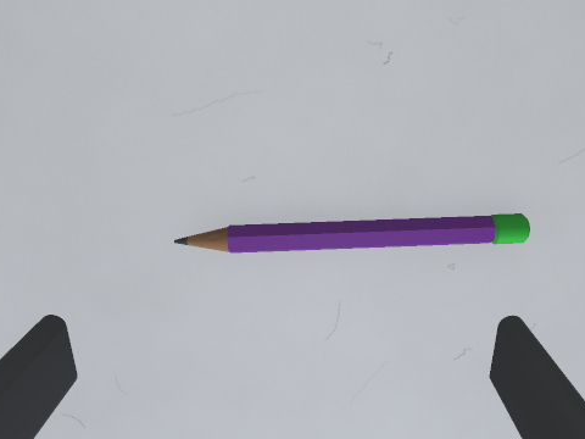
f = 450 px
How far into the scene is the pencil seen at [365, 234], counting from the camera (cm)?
It's 12.2 centimeters away.
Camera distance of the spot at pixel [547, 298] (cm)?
13.7 centimeters.
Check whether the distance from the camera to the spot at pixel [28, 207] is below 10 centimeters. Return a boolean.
false
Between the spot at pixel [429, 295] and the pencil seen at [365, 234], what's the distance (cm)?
It's about 3.3 centimeters.
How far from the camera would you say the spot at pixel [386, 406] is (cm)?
I'd say 15.2 centimeters.
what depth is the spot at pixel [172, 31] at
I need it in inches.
About 4.5 inches.
